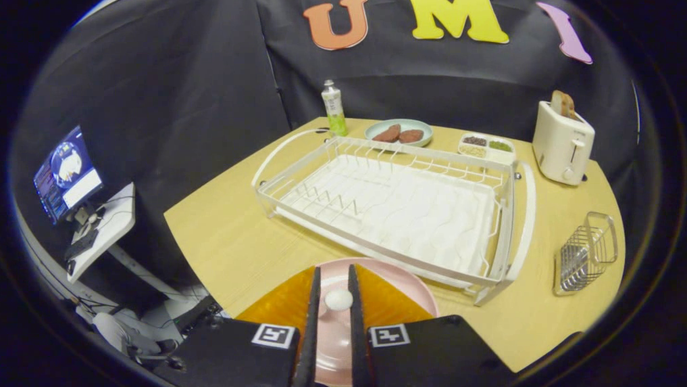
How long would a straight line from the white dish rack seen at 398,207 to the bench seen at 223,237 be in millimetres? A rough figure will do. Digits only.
347

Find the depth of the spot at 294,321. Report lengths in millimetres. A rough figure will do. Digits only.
82

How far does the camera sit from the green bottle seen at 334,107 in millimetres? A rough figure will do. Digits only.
593

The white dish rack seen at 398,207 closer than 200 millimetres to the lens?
no

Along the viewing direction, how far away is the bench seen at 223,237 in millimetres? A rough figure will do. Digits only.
385

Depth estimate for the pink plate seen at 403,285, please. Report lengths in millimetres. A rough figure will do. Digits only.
235

